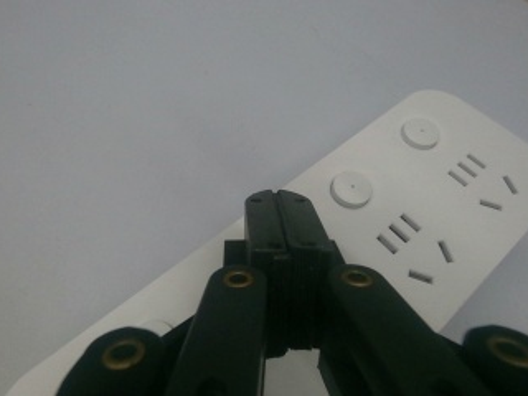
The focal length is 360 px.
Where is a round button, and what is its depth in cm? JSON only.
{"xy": [352, 190], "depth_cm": 12.7}
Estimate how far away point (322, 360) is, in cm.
7.2
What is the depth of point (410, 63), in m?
0.211
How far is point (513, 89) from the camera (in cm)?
20.2
